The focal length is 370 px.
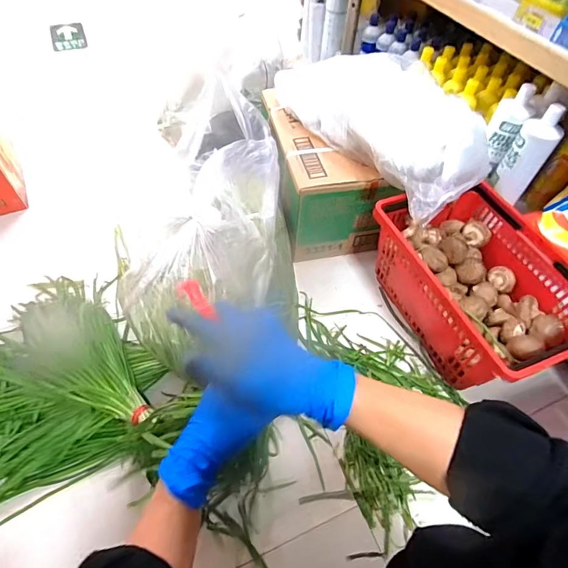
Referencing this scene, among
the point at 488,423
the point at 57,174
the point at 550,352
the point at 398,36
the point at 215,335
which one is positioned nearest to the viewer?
the point at 488,423

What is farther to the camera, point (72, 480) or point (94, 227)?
point (94, 227)

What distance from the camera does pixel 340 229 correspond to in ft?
2.964

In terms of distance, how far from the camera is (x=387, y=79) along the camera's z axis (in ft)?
2.683

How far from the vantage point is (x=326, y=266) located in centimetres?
94.0

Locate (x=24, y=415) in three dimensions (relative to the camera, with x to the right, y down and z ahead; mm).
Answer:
(-481, 243, 679)

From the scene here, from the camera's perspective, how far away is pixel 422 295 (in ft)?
2.469

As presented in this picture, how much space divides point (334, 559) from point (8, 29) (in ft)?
7.729

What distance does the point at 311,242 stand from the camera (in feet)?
3.011

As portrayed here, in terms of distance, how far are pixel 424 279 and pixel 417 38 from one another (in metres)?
0.669

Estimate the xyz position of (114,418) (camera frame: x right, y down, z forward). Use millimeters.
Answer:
(-303, 241, 657)

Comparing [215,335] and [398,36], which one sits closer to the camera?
[215,335]

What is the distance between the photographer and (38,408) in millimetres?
682

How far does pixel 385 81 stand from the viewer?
0.819 metres

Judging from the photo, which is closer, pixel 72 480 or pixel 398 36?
pixel 72 480

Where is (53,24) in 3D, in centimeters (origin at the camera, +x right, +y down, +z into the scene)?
(-107.3, -120.8, 170.6)

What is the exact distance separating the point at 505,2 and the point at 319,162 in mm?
474

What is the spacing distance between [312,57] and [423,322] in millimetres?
1068

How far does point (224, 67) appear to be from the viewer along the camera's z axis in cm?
117.4

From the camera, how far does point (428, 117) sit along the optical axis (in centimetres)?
75.1

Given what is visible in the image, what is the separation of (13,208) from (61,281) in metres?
0.334

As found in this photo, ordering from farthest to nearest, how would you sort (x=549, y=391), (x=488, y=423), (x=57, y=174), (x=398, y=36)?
(x=57, y=174) > (x=398, y=36) > (x=549, y=391) > (x=488, y=423)

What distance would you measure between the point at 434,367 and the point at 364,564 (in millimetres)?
398
